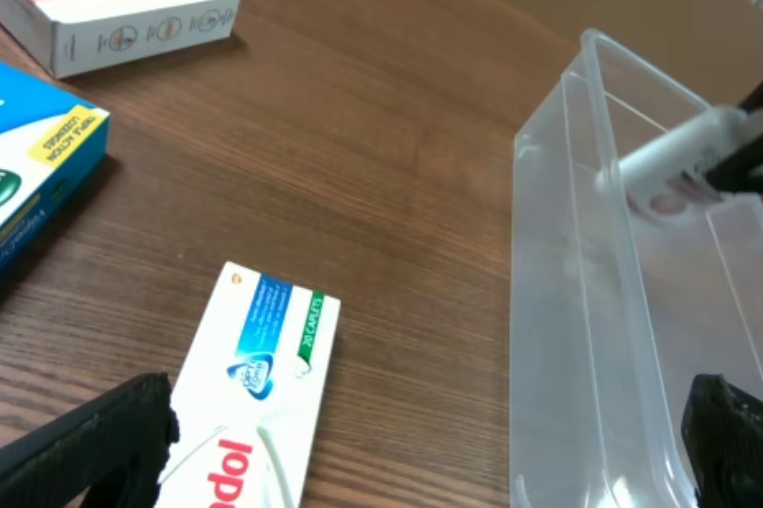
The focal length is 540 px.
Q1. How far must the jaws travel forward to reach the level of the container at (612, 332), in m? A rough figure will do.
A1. 0.10 metres.

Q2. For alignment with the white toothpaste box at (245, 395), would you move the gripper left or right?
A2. Left.

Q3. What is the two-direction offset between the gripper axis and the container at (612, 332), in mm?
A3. 74 millimetres right and 66 millimetres down.

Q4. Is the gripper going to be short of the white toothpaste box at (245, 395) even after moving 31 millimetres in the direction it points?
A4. Yep.

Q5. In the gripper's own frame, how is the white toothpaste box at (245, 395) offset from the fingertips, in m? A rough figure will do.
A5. 0.07 metres left, 0.07 metres down and 0.07 metres forward.

